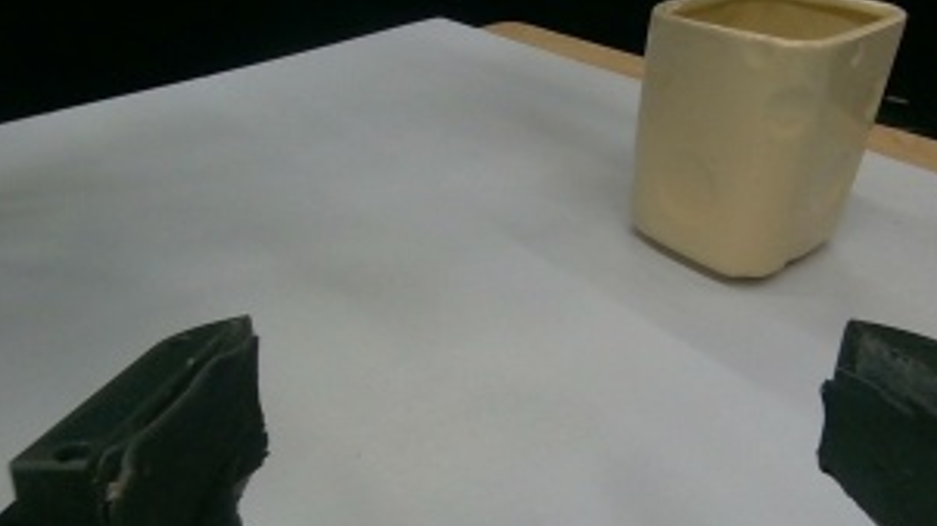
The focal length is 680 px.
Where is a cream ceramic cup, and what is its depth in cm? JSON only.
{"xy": [767, 54], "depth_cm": 24.6}
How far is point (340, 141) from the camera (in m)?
0.46
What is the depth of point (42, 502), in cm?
6.1
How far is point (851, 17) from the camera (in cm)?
28.9
